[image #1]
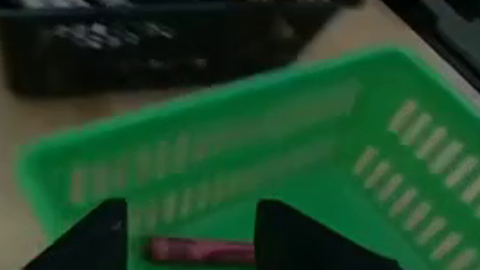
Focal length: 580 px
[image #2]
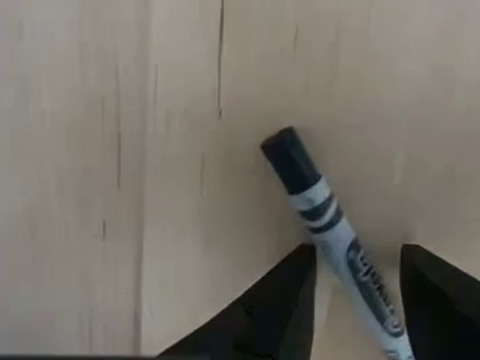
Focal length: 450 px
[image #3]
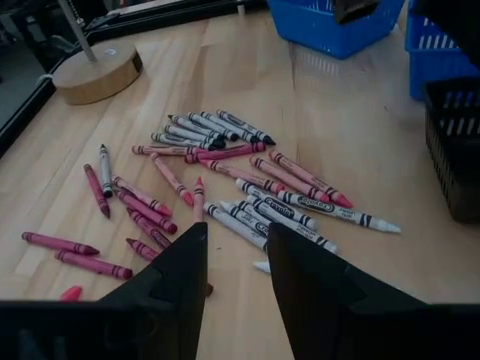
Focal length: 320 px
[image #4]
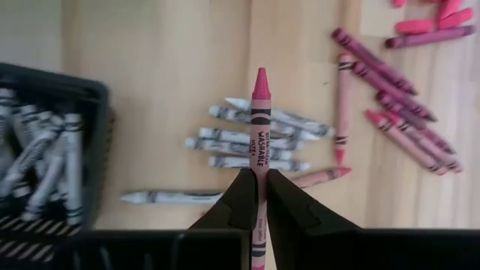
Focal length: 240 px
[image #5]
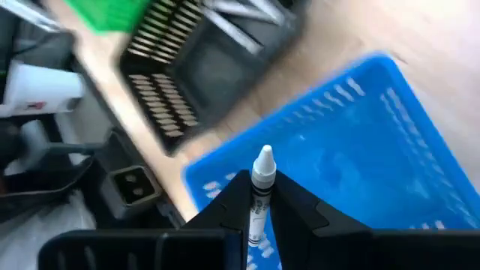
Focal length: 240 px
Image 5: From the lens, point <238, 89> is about 18.1 centimeters away.
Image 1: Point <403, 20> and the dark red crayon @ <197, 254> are 22.4 centimeters apart.
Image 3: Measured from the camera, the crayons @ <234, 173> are 30.4 centimeters away.
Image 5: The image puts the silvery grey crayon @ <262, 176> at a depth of 9.0 centimeters.
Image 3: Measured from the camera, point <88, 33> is 63.1 centimeters away.
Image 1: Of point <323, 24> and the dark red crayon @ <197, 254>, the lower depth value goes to the dark red crayon @ <197, 254>.
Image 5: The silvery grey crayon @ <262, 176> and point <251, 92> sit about 12.8 centimeters from each other.
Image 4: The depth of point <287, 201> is 7.5 centimeters.
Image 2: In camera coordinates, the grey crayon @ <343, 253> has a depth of 9.5 centimeters.
